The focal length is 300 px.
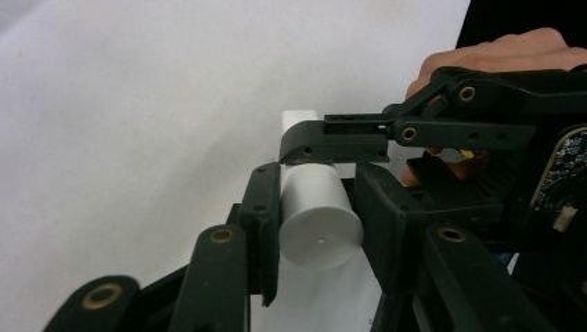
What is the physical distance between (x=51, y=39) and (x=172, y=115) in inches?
3.31

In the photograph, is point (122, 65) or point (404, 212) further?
point (122, 65)

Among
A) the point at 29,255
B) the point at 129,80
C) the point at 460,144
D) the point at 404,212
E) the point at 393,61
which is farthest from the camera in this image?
the point at 393,61

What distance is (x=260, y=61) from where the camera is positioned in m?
0.226

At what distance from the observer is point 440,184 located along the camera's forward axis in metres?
0.136

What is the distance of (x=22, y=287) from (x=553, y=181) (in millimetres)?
227

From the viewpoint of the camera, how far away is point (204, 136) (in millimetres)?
194

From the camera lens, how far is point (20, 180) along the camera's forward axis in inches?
6.11

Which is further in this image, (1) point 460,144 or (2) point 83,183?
(2) point 83,183

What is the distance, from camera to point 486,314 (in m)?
0.046

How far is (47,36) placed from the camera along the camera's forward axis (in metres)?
0.182

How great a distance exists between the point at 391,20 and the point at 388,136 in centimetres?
23.8

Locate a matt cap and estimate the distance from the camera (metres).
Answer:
(320, 231), 0.084 metres

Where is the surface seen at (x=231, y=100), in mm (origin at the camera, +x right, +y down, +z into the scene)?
(-43, -46, 208)

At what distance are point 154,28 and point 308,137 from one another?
0.171m

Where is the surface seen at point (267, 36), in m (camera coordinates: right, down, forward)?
(-0.020, -0.102, 0.235)

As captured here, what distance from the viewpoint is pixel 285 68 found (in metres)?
0.231

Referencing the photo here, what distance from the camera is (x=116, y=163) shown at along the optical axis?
17.2 cm
